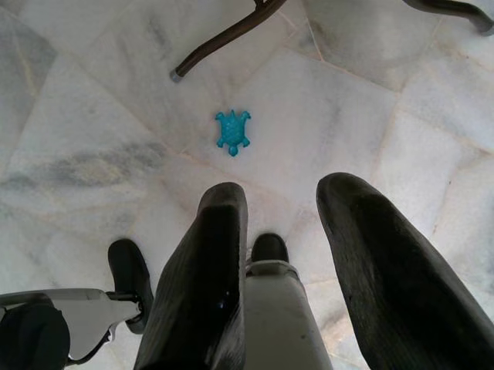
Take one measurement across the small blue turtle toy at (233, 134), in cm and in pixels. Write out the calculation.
Actual size ≈ 9.1 cm
Endpoints: (233, 110), (233, 156)
Size in pixels = 156 - 110 = 46 px
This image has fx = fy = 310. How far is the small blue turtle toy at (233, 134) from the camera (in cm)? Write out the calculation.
Distance = focal length × actual size / size in pixels = 310 × 9.1 / 46 = 61.3 cm
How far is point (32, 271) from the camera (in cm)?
65.8
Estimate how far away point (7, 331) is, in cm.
27.8
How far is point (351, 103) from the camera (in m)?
0.62
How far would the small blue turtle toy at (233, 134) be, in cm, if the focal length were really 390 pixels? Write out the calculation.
Distance = focal length × actual size / size in pixels = 390 × 9.1 / 46 = 77.2 cm
